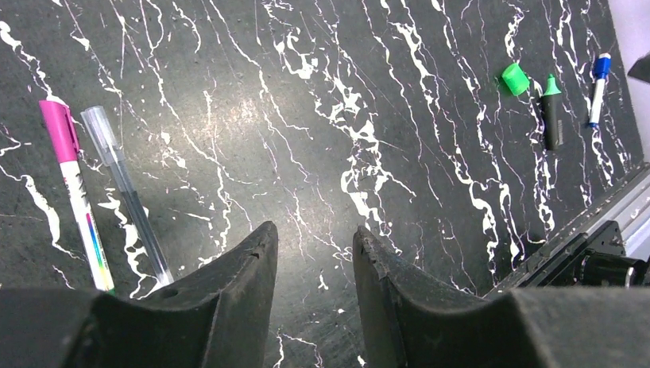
Measure the straight-line distance from the blue cap @ (601,67) to the magenta cap @ (60,133).
Options: 26.0 in | 17.8 in | 12.1 in
26.0 in

What's the distance to the magenta cap @ (60,133) from the camera position?
Options: 16.0 in | 8.8 in
8.8 in

Along the optical axis, what's the offset from the point at (349,13) to the blue cap @ (601,67)?
Options: 23.1 in | 6.9 in | 3.8 in | 12.7 in
6.9 in

Give me the range from the camera to the point at (225,97).
Options: 2.4 in | 5.1 in | 11.0 in
11.0 in

From this vantage point, how far off is the point at (389,349)?
Options: 2.8 in | 1.8 in
2.8 in

From where the camera sits, does the point at (339,314) lie nearer than the point at (22,160)?
Options: No | Yes
No

The point at (640,229) or the point at (503,21): which one is nearer the camera?
Options: the point at (503,21) | the point at (640,229)
the point at (503,21)

